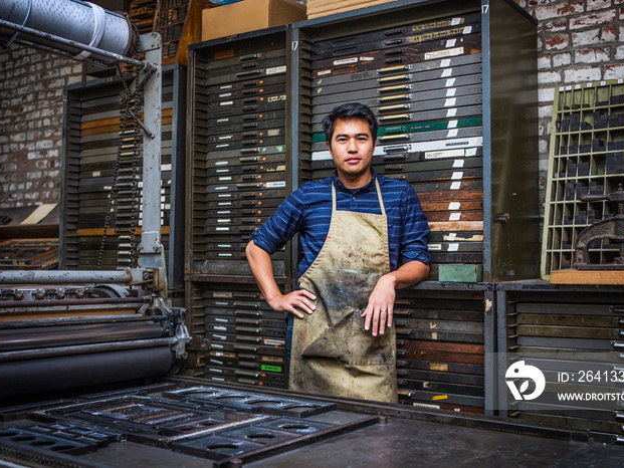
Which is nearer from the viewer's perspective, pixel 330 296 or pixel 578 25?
pixel 330 296

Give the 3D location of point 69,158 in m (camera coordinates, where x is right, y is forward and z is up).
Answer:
(-1.73, 4.72, 0.54)

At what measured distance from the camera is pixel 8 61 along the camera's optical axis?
712 centimetres

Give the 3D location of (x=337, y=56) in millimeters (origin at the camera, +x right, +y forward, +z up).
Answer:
(136, 3535, 959)

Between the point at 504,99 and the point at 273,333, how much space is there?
1.78 metres

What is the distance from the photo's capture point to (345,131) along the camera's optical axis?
9.03ft

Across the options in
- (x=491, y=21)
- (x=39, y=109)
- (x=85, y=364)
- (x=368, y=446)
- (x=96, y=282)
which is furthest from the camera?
(x=39, y=109)

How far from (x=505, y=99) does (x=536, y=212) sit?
66cm

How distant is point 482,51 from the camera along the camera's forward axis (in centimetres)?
300

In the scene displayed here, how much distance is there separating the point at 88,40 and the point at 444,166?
168 cm

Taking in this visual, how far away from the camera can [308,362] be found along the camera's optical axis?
272 cm

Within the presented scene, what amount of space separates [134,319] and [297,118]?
1686mm

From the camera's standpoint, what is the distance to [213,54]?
13.3ft

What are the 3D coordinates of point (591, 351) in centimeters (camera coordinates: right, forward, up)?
(117, 272, -49)

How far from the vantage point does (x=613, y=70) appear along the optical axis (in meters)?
3.36

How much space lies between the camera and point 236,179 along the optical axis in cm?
390

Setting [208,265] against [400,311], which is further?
[208,265]

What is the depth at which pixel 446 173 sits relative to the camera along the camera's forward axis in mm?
3131

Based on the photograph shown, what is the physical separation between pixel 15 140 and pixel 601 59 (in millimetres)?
5822

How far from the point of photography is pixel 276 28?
3.67m

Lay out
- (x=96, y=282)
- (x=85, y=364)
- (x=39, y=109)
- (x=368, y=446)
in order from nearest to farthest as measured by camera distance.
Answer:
(x=368, y=446), (x=85, y=364), (x=96, y=282), (x=39, y=109)

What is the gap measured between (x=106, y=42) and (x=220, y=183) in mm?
1631

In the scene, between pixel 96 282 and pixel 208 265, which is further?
pixel 208 265
